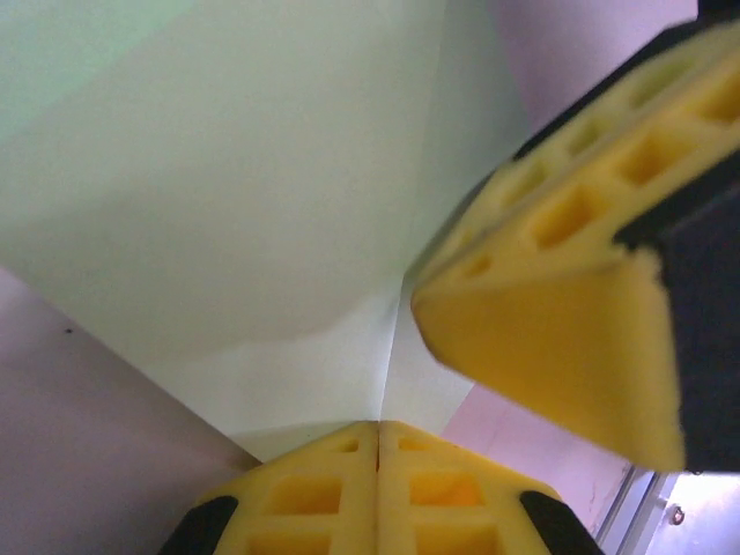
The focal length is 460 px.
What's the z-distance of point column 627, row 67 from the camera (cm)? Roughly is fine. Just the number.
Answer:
8
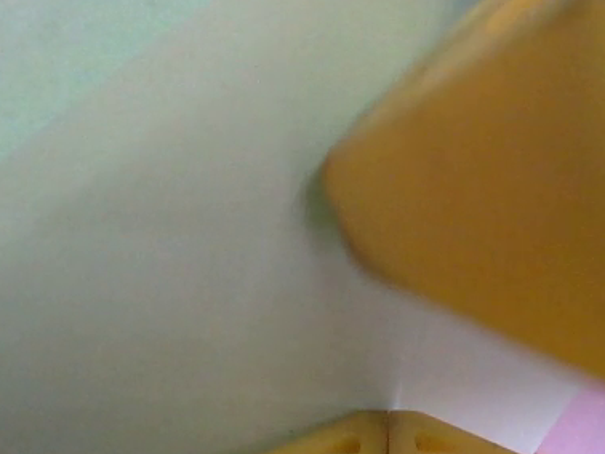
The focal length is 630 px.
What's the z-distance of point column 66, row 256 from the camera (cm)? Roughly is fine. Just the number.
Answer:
7
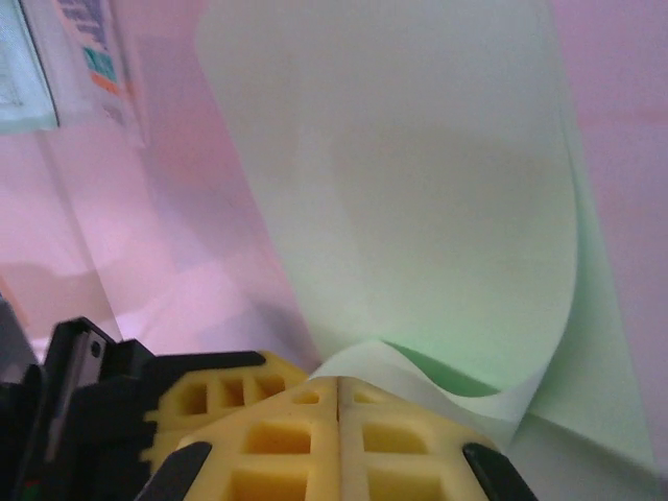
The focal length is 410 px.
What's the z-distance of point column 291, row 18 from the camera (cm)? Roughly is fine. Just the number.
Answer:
10
